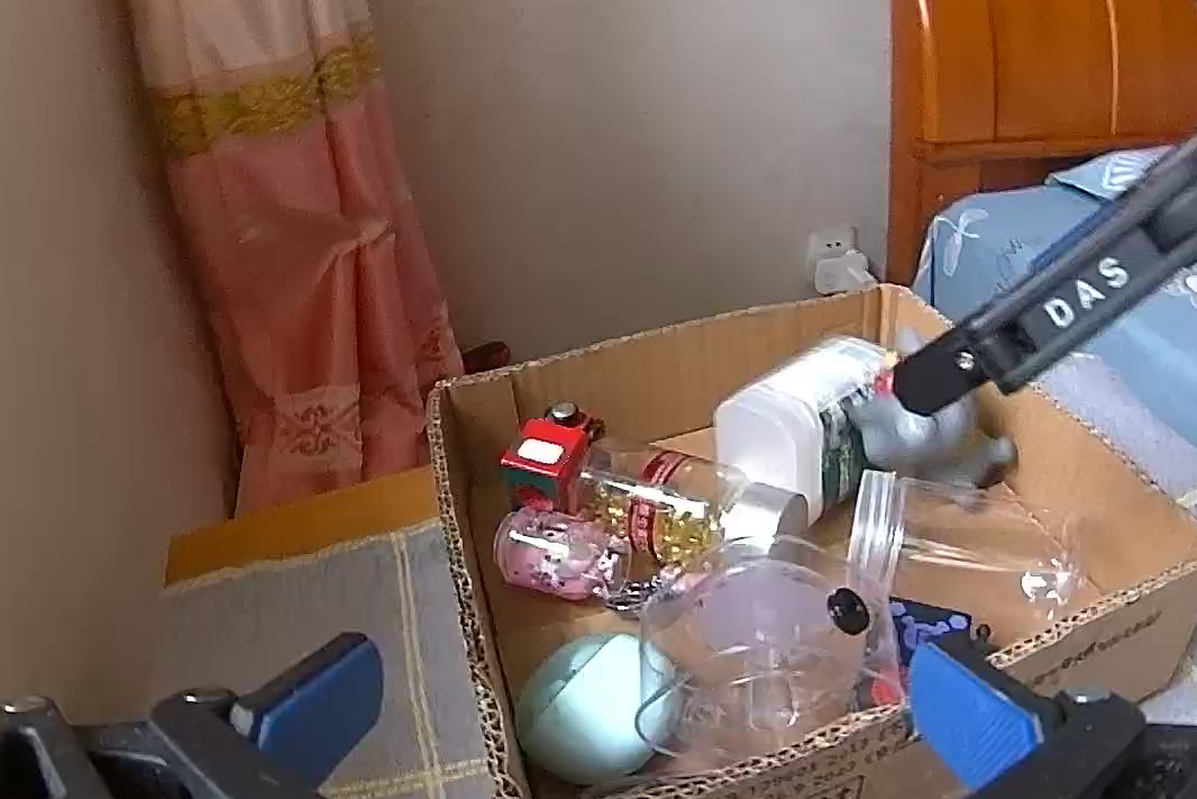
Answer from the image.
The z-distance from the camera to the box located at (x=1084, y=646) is 22.6 cm.
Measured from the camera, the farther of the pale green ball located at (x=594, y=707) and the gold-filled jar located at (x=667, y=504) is the gold-filled jar.
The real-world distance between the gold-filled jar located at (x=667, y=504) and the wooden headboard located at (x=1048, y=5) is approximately 106.4 cm.
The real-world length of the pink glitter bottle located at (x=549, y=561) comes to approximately 5.4 cm.
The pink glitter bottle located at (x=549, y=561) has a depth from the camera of 32.8 cm.
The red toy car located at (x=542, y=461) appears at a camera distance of 34.2 cm.
